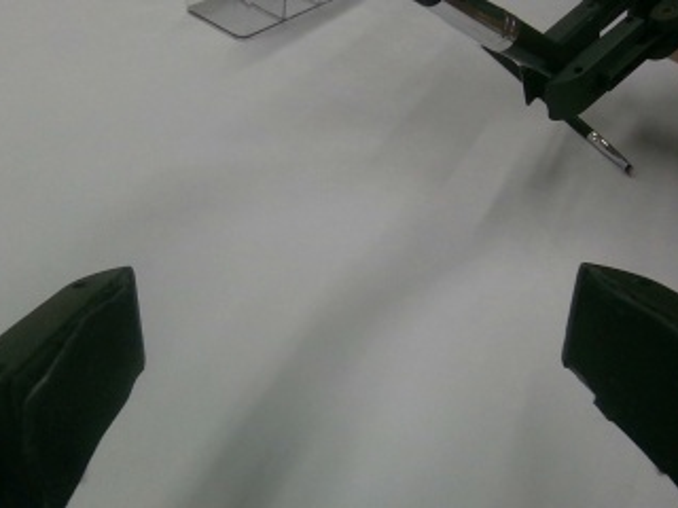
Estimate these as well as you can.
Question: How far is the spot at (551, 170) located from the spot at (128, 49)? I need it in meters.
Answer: 0.265 meters

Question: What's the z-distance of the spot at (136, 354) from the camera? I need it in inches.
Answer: 3.4 inches

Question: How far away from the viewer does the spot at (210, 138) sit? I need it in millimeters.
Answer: 239 millimeters

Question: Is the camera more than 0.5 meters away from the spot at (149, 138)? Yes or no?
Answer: no

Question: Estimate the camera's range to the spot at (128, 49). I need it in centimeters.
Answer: 27.8 centimeters

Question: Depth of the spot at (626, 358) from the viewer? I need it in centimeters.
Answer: 8.0 centimeters

